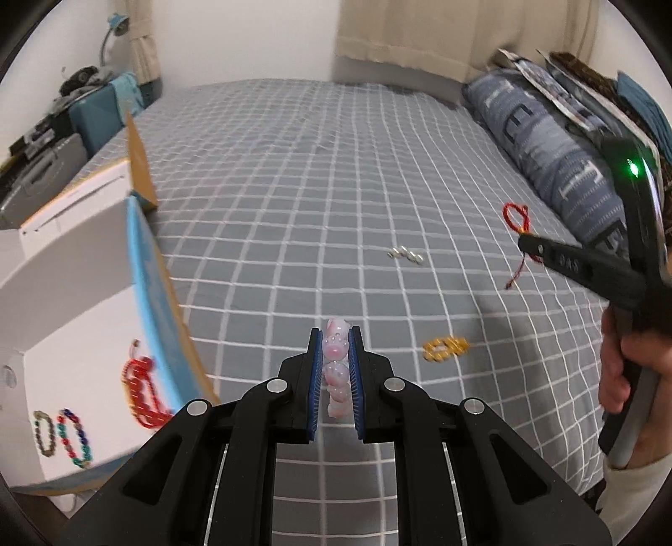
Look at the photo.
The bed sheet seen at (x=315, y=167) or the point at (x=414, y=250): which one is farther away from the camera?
The bed sheet seen at (x=315, y=167)
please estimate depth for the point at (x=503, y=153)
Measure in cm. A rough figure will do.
72 centimeters
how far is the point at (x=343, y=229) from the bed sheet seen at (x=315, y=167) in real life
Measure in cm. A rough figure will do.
20 centimeters
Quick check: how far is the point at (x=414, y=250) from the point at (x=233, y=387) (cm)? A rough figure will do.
29 centimeters
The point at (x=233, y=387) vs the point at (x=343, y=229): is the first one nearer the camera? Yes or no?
Yes
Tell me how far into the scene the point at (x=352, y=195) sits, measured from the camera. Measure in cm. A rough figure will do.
43 centimeters
